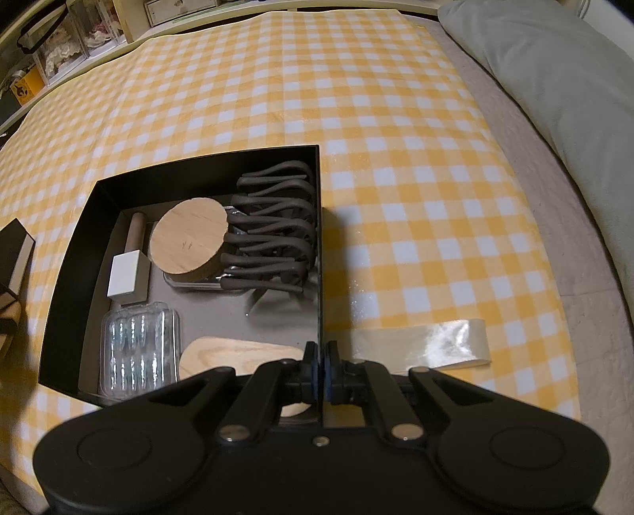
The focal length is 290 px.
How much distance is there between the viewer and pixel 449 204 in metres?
0.24

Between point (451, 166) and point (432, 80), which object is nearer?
point (451, 166)

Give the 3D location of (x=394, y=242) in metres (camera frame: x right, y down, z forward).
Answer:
(0.057, -0.025, 0.228)

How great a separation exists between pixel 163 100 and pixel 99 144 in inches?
4.33

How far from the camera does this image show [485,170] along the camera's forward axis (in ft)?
0.84

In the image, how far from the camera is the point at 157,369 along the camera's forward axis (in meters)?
0.19

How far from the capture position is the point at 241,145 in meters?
0.27

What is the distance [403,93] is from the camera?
0.30 m

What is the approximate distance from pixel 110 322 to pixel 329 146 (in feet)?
0.85

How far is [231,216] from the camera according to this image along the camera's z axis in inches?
7.67

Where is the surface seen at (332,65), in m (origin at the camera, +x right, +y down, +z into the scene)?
(0.013, -0.278, 0.321)

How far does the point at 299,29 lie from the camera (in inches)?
14.31

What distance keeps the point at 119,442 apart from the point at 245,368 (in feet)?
0.41

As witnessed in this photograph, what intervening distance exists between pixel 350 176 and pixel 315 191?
0.245ft

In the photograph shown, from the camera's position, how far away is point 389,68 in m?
0.32

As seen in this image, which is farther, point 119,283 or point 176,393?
point 119,283

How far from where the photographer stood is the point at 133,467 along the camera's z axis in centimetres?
3.8

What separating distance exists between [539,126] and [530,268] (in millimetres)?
222

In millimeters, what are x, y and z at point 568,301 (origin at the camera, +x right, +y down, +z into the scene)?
(229, 25, 205)

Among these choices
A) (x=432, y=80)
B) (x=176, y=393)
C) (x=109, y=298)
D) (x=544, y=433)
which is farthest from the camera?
(x=432, y=80)

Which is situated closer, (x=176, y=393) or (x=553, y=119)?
(x=176, y=393)

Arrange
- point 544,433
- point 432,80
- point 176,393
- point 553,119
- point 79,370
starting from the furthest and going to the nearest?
point 432,80 → point 553,119 → point 79,370 → point 176,393 → point 544,433

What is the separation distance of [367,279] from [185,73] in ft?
1.35
